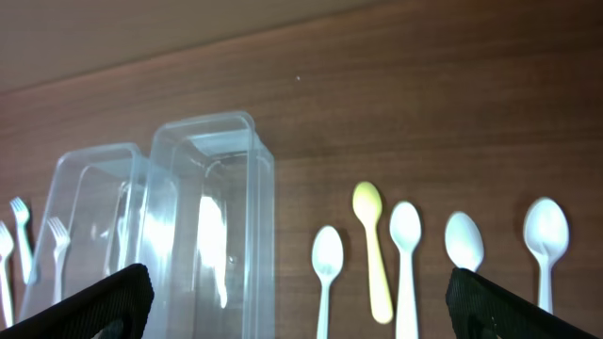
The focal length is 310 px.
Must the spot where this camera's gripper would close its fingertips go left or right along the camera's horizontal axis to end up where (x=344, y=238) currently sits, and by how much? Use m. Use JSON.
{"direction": "right", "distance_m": 0.055}

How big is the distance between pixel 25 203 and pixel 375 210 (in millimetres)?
584

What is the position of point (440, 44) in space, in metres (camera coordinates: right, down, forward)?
(0.192, -0.168, 0.412)

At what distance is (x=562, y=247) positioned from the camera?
303mm

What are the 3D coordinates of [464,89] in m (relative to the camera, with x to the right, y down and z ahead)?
(0.209, -0.099, 0.384)

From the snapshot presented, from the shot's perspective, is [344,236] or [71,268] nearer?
[344,236]

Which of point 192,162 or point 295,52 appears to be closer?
point 192,162

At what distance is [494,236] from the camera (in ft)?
1.068

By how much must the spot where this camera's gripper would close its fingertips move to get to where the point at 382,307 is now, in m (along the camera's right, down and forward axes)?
(0.091, 0.117, 0.237)

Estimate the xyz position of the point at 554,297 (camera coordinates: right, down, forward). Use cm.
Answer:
(25.1, 12.6, 29.7)

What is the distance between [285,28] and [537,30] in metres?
0.344

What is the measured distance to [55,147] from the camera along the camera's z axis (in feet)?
1.793

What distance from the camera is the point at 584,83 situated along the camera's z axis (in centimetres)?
34.9

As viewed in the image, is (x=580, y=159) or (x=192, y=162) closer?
(x=580, y=159)

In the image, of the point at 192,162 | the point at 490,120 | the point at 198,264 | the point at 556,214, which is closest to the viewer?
the point at 556,214

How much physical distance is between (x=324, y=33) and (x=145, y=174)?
33.9 centimetres

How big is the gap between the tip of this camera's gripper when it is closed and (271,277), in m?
0.296

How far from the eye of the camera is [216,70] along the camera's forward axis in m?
0.502

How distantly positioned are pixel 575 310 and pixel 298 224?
289 millimetres

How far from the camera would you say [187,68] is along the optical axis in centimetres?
52.0

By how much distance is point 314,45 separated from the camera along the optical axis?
1.528 feet

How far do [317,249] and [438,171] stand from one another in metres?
0.171

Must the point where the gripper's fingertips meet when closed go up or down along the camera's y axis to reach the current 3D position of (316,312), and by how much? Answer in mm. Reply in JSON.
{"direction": "down", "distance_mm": 130}

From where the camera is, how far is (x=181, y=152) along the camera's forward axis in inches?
16.05

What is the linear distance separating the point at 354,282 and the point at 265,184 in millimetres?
162

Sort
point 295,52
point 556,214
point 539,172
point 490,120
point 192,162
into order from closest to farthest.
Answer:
point 556,214, point 539,172, point 490,120, point 192,162, point 295,52

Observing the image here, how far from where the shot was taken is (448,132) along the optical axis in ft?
1.224
